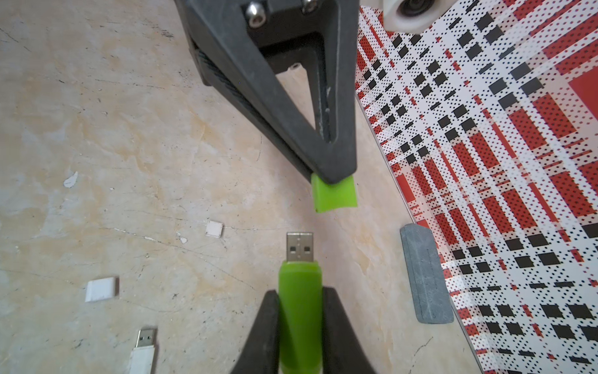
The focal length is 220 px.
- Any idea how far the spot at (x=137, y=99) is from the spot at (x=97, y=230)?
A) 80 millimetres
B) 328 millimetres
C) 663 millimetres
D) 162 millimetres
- D
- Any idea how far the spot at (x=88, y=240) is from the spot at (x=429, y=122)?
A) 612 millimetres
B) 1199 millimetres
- A
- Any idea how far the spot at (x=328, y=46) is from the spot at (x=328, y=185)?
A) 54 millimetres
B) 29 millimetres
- A
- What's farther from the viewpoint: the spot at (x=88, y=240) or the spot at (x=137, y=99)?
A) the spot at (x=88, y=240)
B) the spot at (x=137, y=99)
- B
